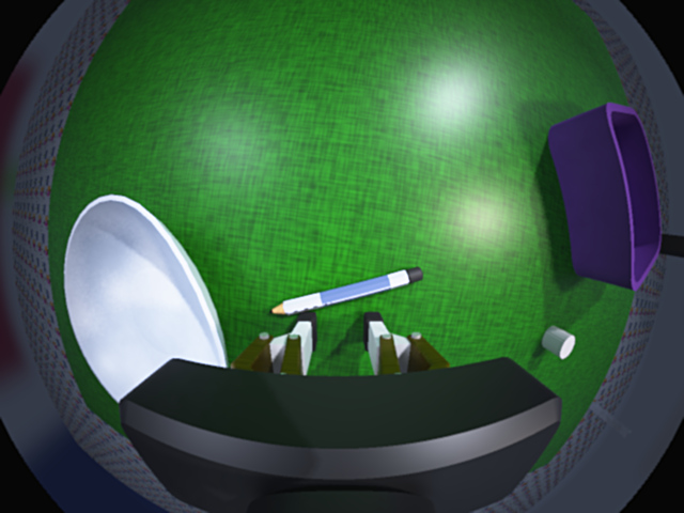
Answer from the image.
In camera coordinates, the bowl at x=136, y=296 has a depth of fifteen centimetres.
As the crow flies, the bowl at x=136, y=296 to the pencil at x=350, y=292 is eighteen centimetres.
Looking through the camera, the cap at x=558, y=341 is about fourteen centimetres away.
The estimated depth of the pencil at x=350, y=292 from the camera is fourteen centimetres.
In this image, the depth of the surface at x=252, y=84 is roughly thirteen centimetres.
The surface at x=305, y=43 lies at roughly thirteen centimetres from the camera.
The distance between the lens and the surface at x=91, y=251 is eleven centimetres.
